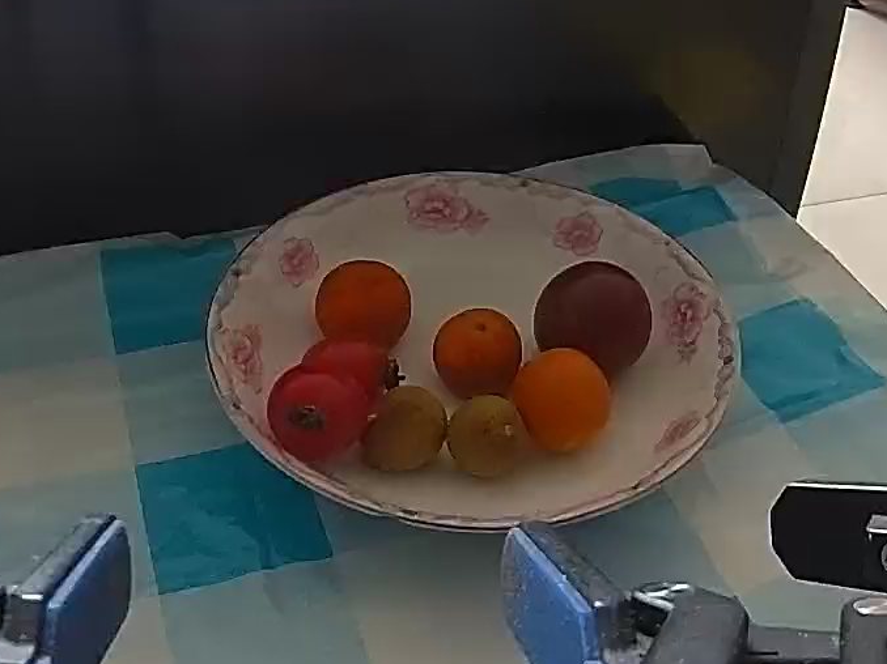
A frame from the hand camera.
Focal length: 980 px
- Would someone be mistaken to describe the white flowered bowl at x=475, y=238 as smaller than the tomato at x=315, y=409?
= yes
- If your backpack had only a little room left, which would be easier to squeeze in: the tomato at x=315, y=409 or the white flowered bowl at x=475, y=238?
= the tomato
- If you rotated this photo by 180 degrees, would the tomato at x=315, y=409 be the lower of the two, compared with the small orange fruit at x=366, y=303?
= no
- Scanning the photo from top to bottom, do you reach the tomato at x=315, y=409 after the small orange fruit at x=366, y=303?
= yes
